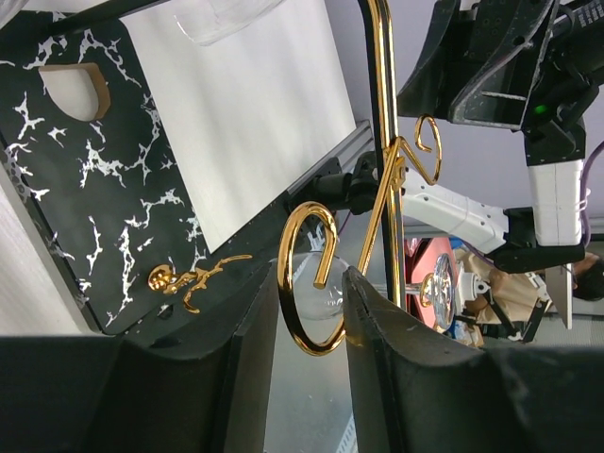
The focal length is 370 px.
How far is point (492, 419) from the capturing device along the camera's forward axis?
0.043m

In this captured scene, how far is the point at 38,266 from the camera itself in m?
0.286

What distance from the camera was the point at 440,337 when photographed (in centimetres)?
8.0

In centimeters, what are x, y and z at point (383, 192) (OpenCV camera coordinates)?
(3.8, -1.7, 18.3)

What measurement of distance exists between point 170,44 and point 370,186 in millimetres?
320

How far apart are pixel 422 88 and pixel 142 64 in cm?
27.4

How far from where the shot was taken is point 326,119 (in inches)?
27.60

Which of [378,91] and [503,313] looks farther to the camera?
[503,313]

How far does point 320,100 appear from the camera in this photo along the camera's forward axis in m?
0.685

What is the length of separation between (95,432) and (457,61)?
0.354 m

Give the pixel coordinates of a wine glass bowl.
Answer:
(319,301)

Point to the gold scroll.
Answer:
(289, 302)

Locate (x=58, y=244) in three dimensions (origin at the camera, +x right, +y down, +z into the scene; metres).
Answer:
(-0.193, 0.014, 0.284)

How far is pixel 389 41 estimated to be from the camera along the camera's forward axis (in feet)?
0.594

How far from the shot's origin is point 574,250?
52.8 centimetres

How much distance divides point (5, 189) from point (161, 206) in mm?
124

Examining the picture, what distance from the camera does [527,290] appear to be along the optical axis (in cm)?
131.3

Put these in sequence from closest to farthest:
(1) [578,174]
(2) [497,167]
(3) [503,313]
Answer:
(1) [578,174] → (2) [497,167] → (3) [503,313]

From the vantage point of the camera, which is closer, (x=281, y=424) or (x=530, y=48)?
(x=530, y=48)
